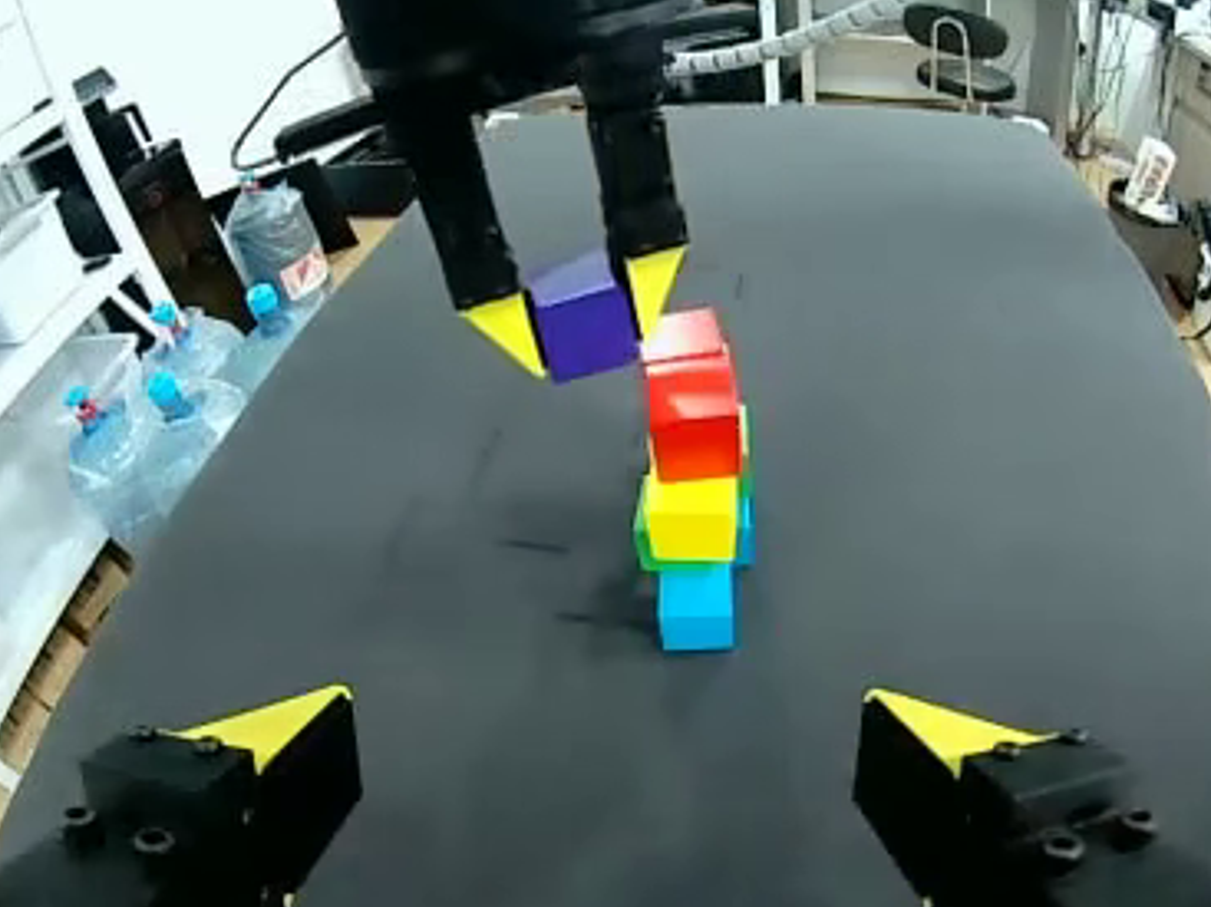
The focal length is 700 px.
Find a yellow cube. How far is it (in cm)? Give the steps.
Location: (691, 516)
Opposite edges: (645, 519), (737, 519)
Apparent size = 737 - 645 = 92 px
Real size ≈ 3.3 cm
Depth = focal length * real size / apparent size = 700 * 3.3 / 92 = 25.1 cm
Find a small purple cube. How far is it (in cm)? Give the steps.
Location: (582, 308)
Opposite edges: (572, 263), (596, 372)
Apparent size = sqrt((596 - 572)^2 + (372 - 263)^2) = 112 px
Real size ≈ 3.8 cm
Depth = focal length * real size / apparent size = 700 * 3.8 / 112 = 23.8 cm
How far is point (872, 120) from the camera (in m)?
0.686
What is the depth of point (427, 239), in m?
0.612
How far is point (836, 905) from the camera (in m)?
0.206
